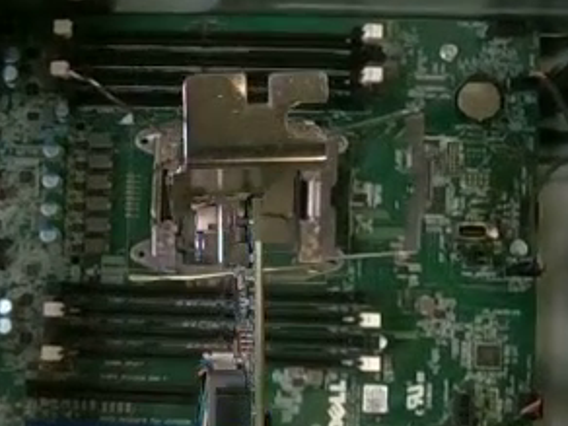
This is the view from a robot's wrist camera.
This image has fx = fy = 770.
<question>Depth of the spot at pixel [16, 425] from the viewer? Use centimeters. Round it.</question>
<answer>Approximately 35 cm.</answer>
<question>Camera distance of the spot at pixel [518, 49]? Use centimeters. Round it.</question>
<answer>It's 40 cm away.</answer>
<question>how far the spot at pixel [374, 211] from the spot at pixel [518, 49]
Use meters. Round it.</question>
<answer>~0.11 m</answer>
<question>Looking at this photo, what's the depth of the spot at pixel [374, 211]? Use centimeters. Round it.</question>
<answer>38 cm, roughly.</answer>
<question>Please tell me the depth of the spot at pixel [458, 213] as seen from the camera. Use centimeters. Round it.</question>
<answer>39 cm or so.</answer>
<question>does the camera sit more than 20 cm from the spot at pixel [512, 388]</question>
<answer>yes</answer>
